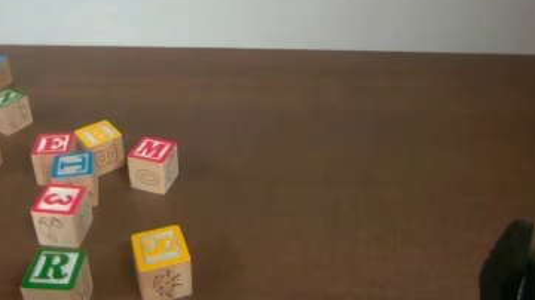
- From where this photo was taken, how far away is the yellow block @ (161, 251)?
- 286 mm
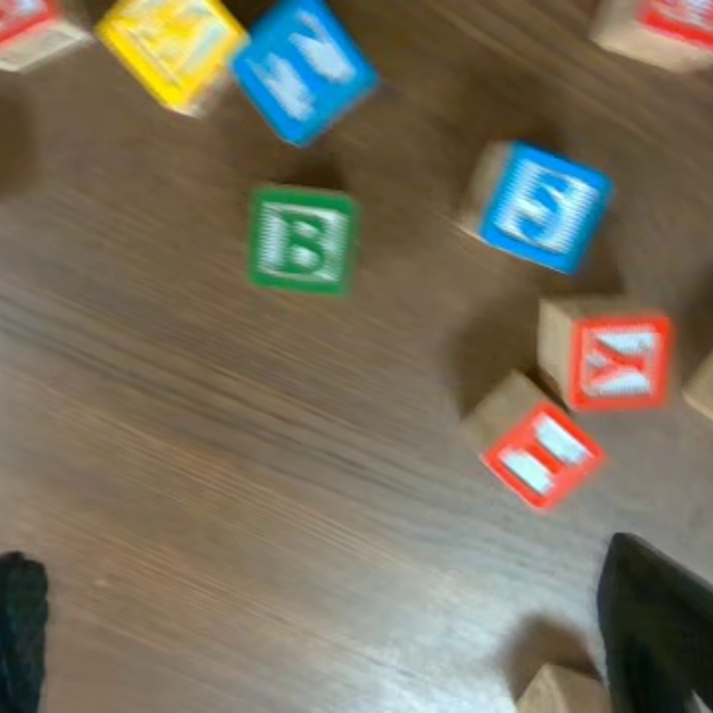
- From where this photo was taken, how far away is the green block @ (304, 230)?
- 196 mm
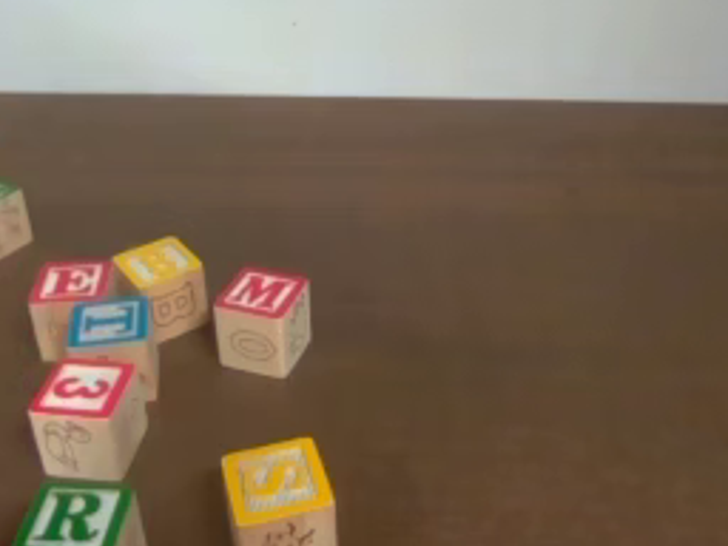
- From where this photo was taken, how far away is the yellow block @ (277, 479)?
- 289 mm
